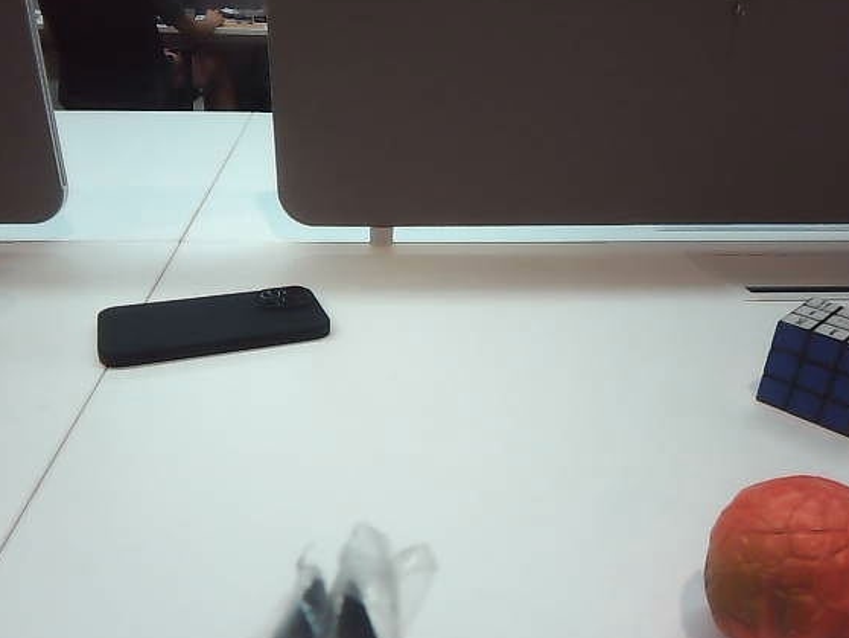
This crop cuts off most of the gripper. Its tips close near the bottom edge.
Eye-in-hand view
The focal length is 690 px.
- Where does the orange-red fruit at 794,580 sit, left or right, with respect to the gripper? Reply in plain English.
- Right, judging by the image.
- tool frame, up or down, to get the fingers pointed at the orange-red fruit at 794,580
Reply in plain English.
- Move down.
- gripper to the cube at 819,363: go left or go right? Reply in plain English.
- Right!
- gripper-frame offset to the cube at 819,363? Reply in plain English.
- You'd move 260 mm to the right, 139 mm down and 295 mm forward.
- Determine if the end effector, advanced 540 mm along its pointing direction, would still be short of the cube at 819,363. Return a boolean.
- false
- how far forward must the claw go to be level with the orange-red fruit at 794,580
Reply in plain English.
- Roughly 105 mm ahead of the tips.
